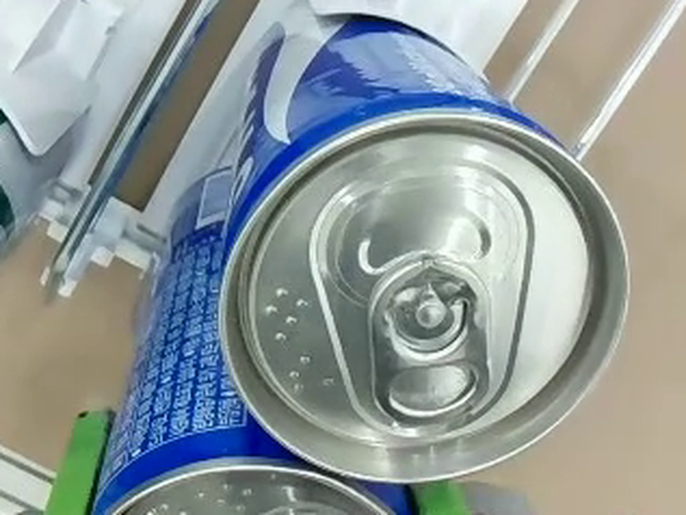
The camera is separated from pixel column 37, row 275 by 240 millimeters.
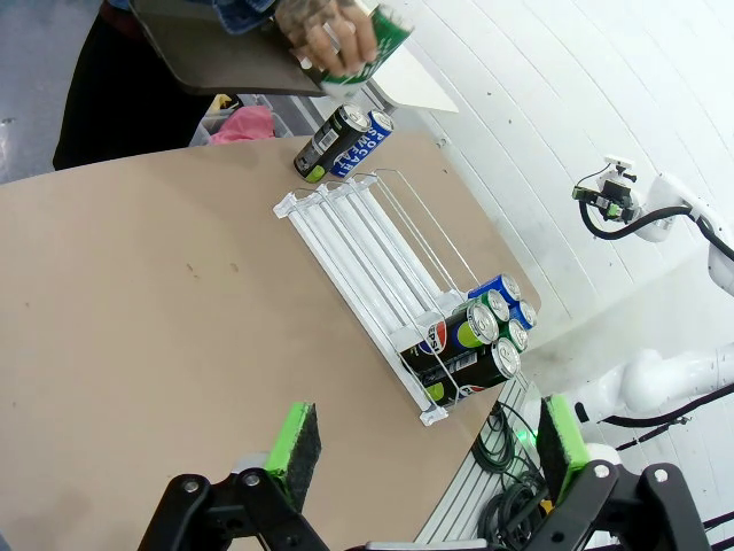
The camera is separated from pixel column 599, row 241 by 1796 millimeters.
